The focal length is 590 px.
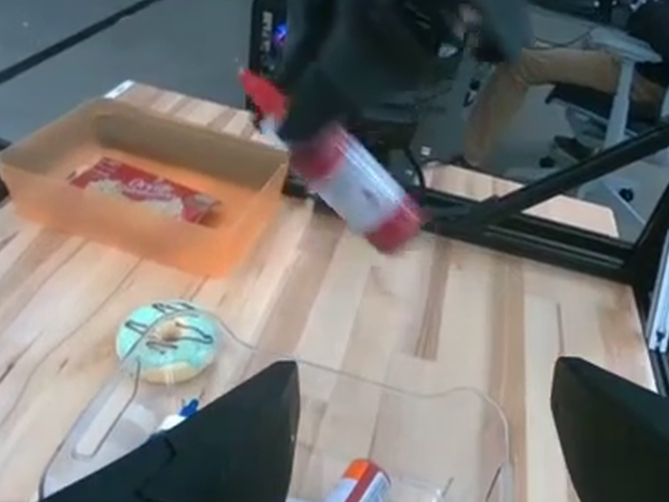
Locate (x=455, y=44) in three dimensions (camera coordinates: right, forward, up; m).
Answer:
(0.059, 0.284, 0.099)

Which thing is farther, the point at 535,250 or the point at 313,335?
the point at 535,250

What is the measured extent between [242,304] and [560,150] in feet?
8.587

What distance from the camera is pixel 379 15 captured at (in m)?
0.271

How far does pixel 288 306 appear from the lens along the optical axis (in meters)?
0.607

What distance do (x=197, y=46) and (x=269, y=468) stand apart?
12.487 feet

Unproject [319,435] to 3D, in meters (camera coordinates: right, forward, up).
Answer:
(-0.012, 0.487, -0.154)

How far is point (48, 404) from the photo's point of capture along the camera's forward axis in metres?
0.478

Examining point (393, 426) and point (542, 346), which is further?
point (542, 346)

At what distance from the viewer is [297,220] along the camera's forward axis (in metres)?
0.730

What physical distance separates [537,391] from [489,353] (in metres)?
0.061

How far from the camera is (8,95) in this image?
2.766 metres

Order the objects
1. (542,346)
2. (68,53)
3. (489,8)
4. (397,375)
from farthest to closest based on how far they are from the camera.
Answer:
(68,53)
(542,346)
(397,375)
(489,8)

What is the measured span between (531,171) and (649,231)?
7.045ft

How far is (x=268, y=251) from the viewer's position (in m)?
0.672

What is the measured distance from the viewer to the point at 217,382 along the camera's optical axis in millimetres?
515

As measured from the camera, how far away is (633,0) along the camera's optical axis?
6.656 feet

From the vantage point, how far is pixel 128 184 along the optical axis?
27.91 inches

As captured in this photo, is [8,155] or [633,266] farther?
[633,266]

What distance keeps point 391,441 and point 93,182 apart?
45.7cm

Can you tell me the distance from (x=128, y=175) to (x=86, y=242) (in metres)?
0.120

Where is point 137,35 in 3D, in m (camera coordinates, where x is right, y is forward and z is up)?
(-1.146, 3.595, 1.257)

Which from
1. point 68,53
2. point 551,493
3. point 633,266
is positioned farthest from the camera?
point 68,53
